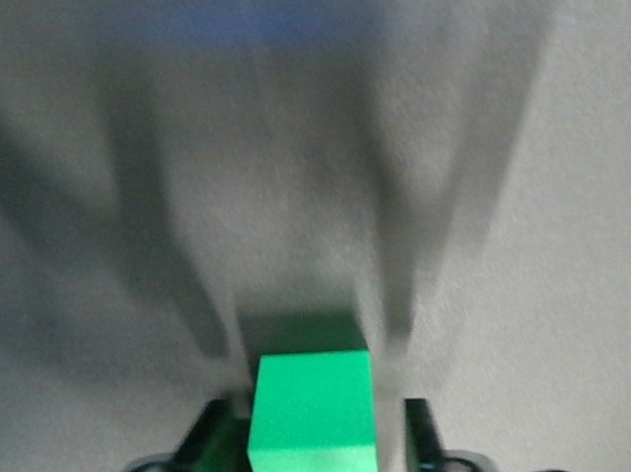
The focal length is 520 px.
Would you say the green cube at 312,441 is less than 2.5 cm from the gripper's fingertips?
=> no
